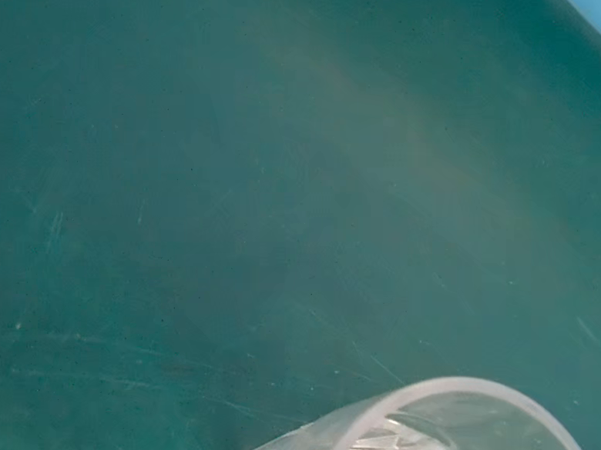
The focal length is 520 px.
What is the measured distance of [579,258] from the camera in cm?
25.7

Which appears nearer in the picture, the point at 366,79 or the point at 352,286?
the point at 352,286

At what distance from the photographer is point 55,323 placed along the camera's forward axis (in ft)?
0.537

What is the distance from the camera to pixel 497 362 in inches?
8.76

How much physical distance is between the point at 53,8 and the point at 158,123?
0.166ft

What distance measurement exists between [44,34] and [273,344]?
130 millimetres

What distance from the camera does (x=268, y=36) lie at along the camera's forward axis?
0.742ft

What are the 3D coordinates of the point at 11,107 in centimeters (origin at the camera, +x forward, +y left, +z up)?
(18.0, 9.8, 3.5)

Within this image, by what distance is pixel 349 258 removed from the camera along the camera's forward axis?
0.211 metres

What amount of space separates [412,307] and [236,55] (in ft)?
0.386

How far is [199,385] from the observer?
6.86 inches

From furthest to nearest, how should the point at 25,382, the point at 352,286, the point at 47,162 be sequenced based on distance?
the point at 352,286 > the point at 47,162 > the point at 25,382

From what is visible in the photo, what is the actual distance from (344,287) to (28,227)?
0.116 meters

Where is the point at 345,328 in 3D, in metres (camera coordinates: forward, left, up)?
(0.201, -0.017, -0.040)

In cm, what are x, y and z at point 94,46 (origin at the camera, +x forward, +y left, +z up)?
(19.8, 7.5, 5.7)

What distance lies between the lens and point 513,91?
0.270 meters

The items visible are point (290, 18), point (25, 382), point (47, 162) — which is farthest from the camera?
point (290, 18)

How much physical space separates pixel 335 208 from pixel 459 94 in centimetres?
8.6

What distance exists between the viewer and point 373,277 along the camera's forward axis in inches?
8.35

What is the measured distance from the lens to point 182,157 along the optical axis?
0.647ft

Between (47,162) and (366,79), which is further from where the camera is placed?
(366,79)

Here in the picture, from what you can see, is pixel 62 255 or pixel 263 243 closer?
pixel 62 255

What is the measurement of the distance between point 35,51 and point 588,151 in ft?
0.829
